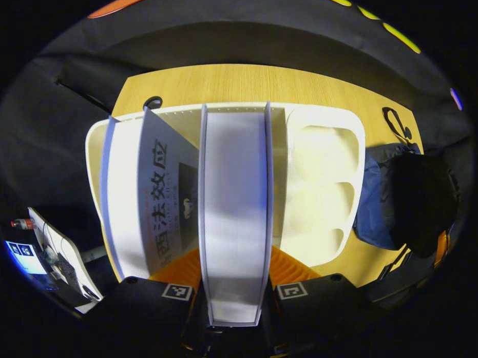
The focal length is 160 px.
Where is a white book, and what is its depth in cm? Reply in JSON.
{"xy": [236, 174], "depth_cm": 9.0}
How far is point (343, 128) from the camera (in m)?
0.142
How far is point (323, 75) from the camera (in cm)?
33.8
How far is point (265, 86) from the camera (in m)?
0.331
